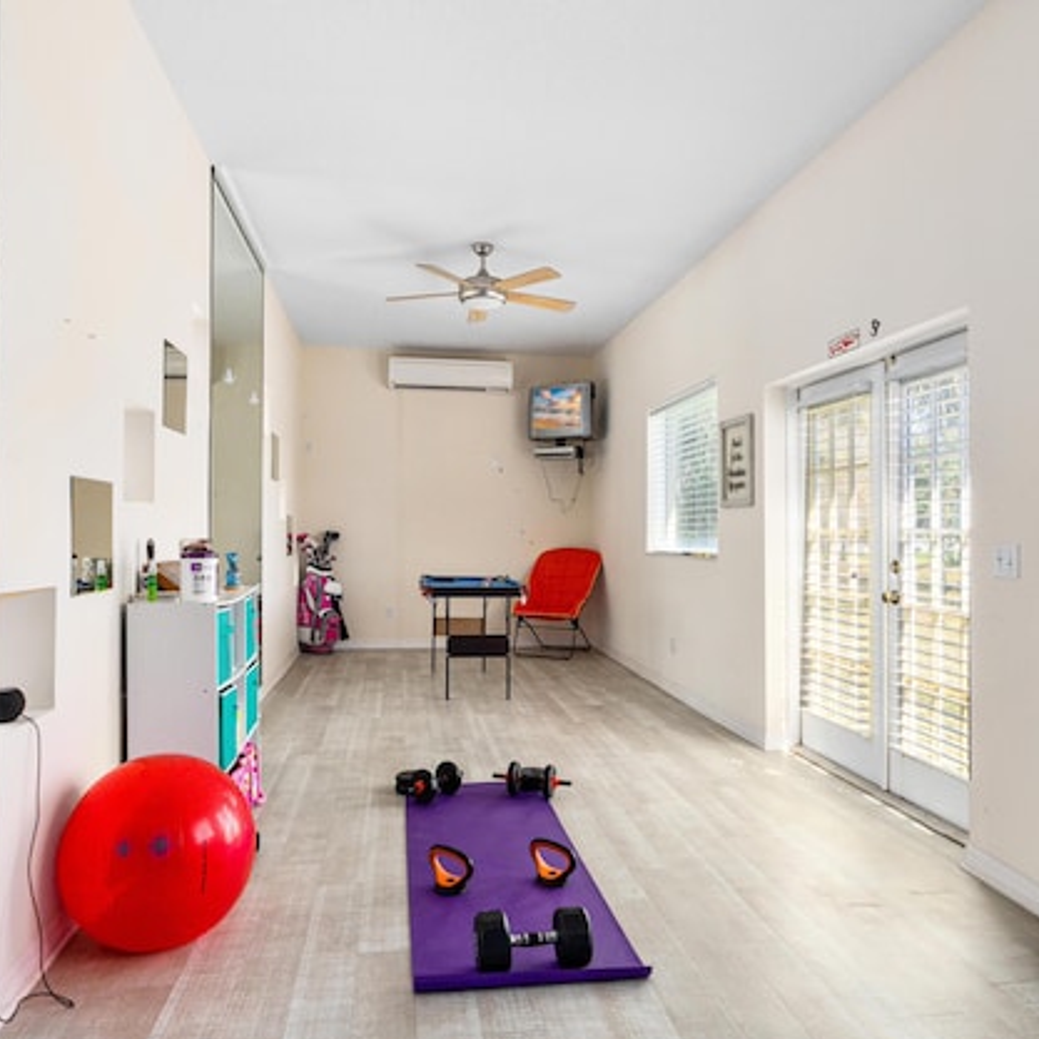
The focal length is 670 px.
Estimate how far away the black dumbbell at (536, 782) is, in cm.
303.9
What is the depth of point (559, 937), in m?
1.815
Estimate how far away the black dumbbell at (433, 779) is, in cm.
303.7
